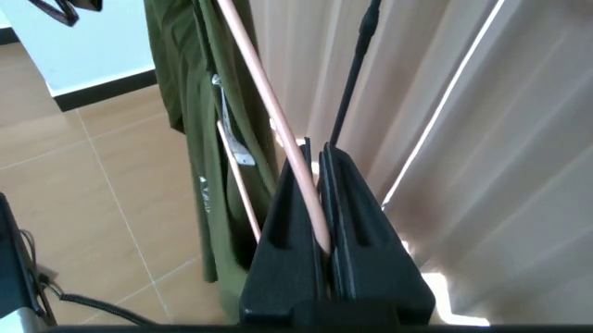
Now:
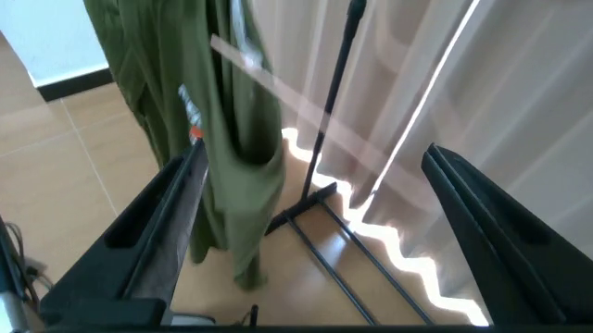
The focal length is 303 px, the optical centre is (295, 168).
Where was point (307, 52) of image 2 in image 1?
[317, 67]
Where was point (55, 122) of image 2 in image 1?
[69, 131]
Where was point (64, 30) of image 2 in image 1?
[82, 42]
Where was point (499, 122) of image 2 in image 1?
[511, 141]
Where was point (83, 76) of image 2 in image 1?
[98, 86]
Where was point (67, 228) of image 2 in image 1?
[78, 237]
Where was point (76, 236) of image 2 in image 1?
[86, 244]
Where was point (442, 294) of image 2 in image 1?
[453, 311]
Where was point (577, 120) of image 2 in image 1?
[592, 142]
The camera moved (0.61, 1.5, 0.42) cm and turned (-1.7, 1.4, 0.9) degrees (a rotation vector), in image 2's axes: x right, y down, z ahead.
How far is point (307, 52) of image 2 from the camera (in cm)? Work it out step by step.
In image 1: (317, 67)
Lens distortion: small
Corrected for the turn = (317, 67) rotated by (1.7, -1.4, -0.9) degrees = (308, 57)
Parallax in y = 57 − 52 = 5 px, too small to triangulate
Depth by eye ≈ 95.1 cm
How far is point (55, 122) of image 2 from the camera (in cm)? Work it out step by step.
In image 1: (69, 131)
Lens distortion: small
Corrected for the turn = (69, 131) rotated by (1.7, -1.4, -0.9) degrees = (56, 125)
Parallax in y = 125 − 122 = 3 px, too small to triangulate
Depth by eye ≈ 139.4 cm
